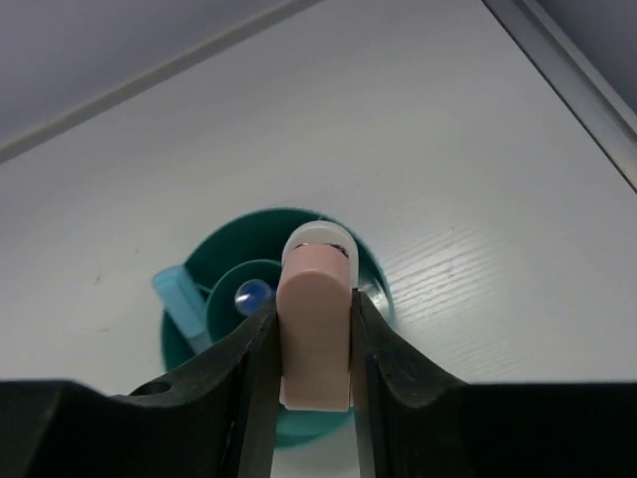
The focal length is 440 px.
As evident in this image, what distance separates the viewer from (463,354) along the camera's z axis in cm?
31.9

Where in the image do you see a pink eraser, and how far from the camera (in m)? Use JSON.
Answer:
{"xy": [312, 350], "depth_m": 0.137}

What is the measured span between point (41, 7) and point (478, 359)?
50.4cm

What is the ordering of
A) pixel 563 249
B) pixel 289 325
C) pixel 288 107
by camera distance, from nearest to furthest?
pixel 289 325 < pixel 563 249 < pixel 288 107

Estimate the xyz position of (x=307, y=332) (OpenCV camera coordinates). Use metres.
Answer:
(-0.003, 0.029, 0.135)

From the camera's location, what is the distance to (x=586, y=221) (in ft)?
1.087

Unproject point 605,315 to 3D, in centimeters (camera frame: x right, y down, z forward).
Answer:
(20.7, 5.6, 30.6)

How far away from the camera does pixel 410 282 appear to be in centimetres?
34.6

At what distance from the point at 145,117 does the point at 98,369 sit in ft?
0.851

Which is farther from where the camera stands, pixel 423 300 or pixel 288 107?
pixel 288 107

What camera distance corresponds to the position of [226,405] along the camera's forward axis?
0.224ft

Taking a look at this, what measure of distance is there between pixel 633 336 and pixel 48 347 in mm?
480

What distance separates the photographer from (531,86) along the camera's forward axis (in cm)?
38.1

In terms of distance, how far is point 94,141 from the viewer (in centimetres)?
47.9

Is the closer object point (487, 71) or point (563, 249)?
point (563, 249)

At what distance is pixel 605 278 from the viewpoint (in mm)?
314

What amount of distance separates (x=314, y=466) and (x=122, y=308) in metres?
0.218

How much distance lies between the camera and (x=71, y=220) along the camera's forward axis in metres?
0.447
